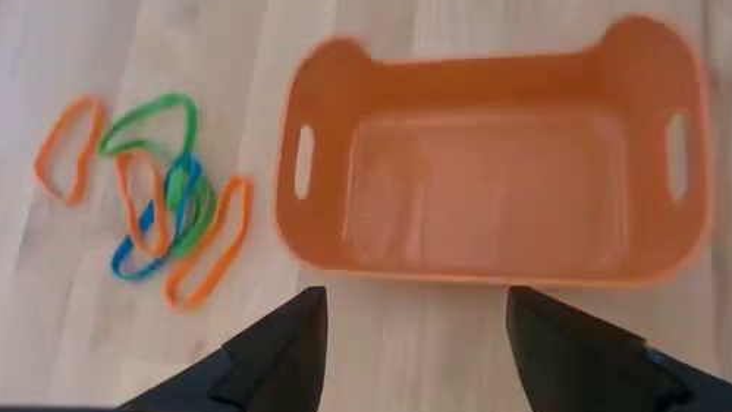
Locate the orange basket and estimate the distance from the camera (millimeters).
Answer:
[490, 163], 229 millimeters

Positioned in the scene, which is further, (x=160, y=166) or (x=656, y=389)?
(x=160, y=166)

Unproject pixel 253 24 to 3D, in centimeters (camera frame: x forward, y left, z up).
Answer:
(29.5, 6.8, 11.0)

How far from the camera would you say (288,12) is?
0.29 metres

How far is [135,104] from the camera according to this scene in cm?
30.2

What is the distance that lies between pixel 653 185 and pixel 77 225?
30.8cm

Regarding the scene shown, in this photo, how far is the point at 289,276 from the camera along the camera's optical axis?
0.24 meters

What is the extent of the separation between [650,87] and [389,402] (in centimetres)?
17.2

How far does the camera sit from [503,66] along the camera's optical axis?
0.21 meters

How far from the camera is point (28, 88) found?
33.2cm

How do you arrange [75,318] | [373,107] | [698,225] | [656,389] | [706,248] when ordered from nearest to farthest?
[656,389] < [698,225] < [706,248] < [373,107] < [75,318]

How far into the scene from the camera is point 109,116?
0.30 meters

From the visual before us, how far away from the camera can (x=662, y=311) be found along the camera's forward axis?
194 mm

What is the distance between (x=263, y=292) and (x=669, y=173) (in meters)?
0.19

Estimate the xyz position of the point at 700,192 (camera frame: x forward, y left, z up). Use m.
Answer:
(0.154, -0.111, 0.004)

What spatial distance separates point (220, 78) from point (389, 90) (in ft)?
0.38

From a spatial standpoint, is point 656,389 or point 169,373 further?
point 169,373

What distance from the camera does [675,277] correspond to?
0.20 meters
